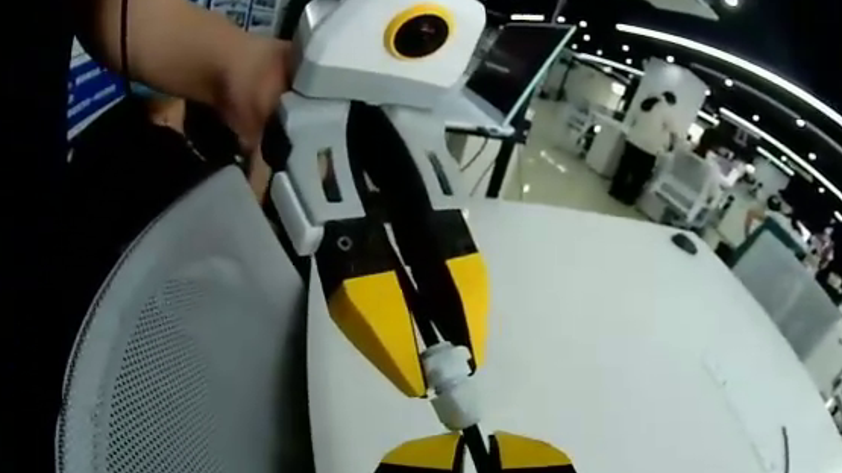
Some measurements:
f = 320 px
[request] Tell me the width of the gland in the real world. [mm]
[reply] roughly 16 mm
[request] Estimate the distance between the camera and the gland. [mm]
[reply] Depth: 115 mm.
